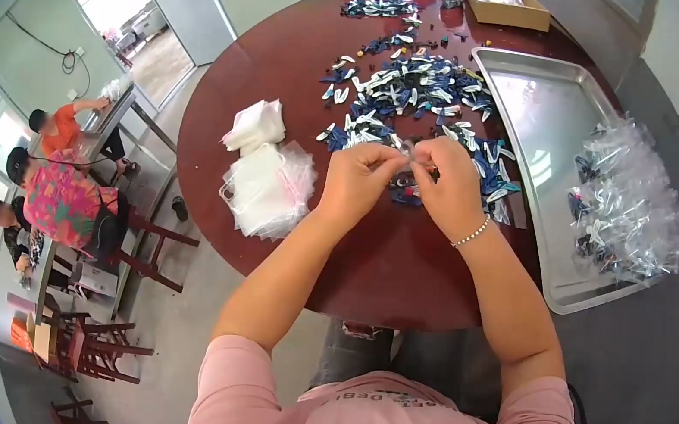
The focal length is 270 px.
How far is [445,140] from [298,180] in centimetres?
26.2

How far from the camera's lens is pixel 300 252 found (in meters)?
0.29

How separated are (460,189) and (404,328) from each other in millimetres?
483

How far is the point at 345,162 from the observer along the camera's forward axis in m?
0.29

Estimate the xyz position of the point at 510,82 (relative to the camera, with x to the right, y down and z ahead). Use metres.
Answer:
(0.403, -0.306, 0.475)

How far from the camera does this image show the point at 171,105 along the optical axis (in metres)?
2.61

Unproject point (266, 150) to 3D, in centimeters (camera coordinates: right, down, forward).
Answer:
(-13.9, -11.5, 48.1)

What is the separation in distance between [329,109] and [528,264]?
1.537 ft

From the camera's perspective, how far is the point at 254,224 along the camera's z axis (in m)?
0.43

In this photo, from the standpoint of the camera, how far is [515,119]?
44.3cm

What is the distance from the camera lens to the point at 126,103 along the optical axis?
1.15 meters

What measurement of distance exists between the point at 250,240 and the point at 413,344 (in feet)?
1.54

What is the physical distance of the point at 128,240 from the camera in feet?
4.59

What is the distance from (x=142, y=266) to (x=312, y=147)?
1675 millimetres

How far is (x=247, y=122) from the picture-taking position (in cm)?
51.7

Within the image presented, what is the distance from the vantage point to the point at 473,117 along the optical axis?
0.46 meters

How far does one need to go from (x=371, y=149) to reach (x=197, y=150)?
43.9 cm

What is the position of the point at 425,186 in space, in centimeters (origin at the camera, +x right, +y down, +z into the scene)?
(10.0, -2.9, 29.8)
